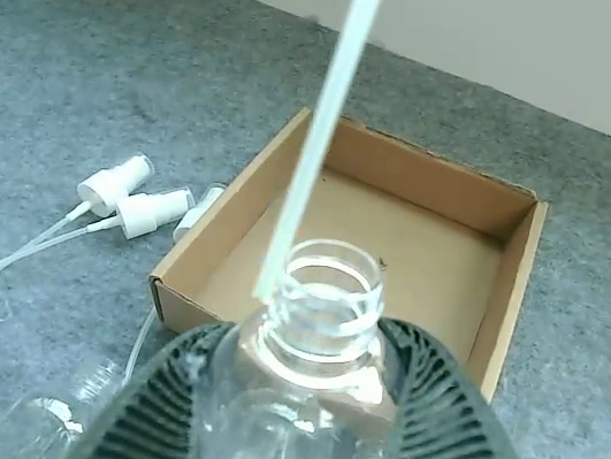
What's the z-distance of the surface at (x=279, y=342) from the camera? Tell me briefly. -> The surface at (x=279, y=342) sits 105 mm from the camera.
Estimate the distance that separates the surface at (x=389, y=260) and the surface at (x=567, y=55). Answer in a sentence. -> The 3D distance between the surface at (x=389, y=260) and the surface at (x=567, y=55) comes to 225 mm.
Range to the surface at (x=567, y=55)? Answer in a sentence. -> In this image, the depth of the surface at (x=567, y=55) is roughly 383 mm.
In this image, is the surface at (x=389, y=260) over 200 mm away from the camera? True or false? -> True.
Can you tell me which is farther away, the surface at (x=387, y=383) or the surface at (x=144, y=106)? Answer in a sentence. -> Between the surface at (x=144, y=106) and the surface at (x=387, y=383), the one that lies farther from the camera is the surface at (x=144, y=106).
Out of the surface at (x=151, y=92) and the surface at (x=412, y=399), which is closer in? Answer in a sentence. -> When the surface at (x=151, y=92) and the surface at (x=412, y=399) are compared by distance to the camera, the closer is the surface at (x=412, y=399).
